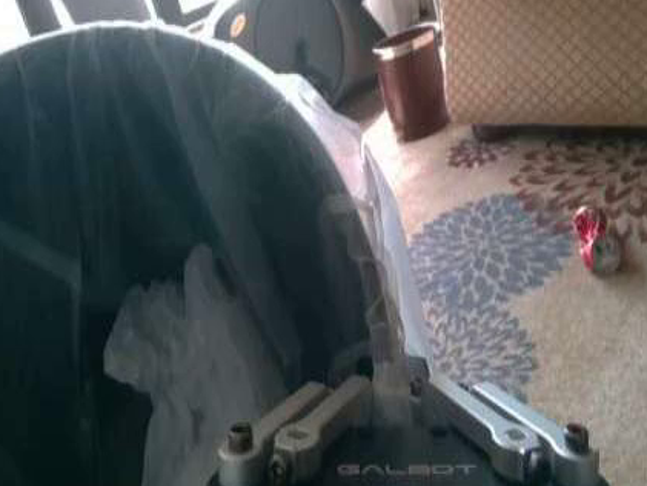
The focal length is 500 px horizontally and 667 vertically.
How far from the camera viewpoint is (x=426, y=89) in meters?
1.563

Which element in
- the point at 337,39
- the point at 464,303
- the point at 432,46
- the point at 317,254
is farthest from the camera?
the point at 337,39

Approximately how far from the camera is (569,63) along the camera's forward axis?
1.088 metres

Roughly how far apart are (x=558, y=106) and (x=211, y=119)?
3.714 ft

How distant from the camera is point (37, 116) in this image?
8.37 inches

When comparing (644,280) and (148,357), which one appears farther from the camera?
(644,280)

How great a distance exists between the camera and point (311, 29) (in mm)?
2117

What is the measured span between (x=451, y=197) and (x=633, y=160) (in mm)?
412

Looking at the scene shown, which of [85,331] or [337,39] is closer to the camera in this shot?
[85,331]

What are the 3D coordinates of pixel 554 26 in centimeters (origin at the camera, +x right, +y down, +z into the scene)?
(53.8, -37.8, 110.0)

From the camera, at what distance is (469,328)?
2.794ft

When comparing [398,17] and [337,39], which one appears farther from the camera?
[398,17]

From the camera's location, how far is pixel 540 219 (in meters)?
1.006

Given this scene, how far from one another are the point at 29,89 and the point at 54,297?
2.79 inches

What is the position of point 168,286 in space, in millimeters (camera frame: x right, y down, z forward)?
(-75, 16, 252)

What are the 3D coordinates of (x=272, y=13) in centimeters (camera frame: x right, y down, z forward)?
(-20.4, -70.6, 202.2)

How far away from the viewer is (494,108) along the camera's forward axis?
4.214ft

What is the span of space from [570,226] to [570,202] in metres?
0.077

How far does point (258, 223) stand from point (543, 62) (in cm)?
112.0

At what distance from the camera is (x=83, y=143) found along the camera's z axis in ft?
0.722

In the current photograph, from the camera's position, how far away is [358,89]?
2.300m

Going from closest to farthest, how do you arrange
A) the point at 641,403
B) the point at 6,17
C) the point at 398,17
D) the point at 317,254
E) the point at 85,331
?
the point at 317,254 < the point at 85,331 < the point at 641,403 < the point at 6,17 < the point at 398,17
